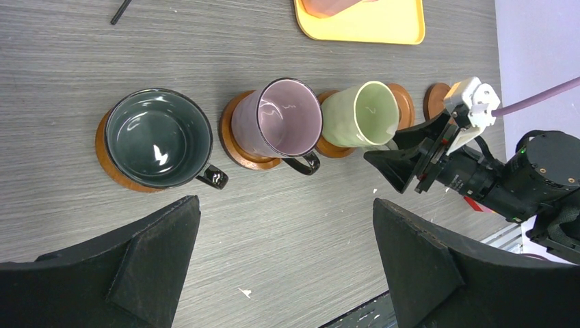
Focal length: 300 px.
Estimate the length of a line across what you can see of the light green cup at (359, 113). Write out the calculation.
True span: about 7.9 cm
Opposite edges: (358, 86), (362, 146)
Apparent span = sqrt((362 - 358)^2 + (146 - 86)^2) = 60 px
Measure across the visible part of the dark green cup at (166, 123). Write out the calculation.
True span: about 8.9 cm
Opposite edges: (166, 89), (166, 188)
Apparent span = 188 - 89 = 99 px
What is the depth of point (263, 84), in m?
0.420
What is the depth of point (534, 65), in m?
0.734
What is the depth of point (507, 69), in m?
0.782
